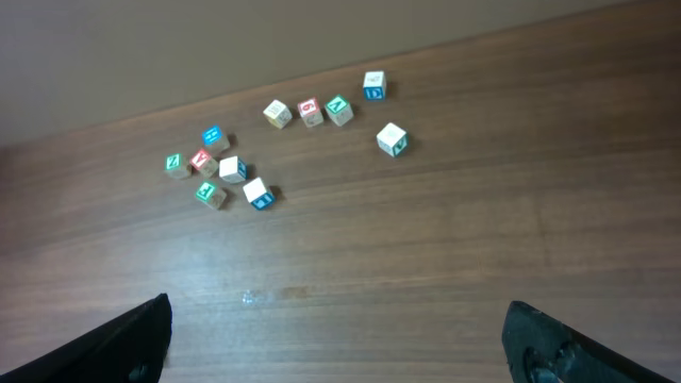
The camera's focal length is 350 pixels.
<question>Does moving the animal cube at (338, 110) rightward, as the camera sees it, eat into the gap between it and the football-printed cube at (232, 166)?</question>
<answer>No</answer>
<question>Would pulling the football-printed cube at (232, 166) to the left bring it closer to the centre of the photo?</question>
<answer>No</answer>
